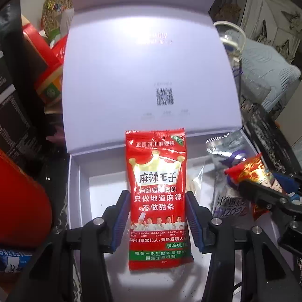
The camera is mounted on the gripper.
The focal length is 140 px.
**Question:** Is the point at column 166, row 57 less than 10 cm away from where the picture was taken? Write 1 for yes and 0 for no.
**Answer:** 0

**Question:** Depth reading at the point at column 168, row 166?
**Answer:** about 12.4 cm

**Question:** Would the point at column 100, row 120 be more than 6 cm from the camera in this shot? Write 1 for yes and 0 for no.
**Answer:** 1

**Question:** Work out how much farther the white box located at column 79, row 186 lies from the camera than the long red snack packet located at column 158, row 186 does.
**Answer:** about 2.1 cm

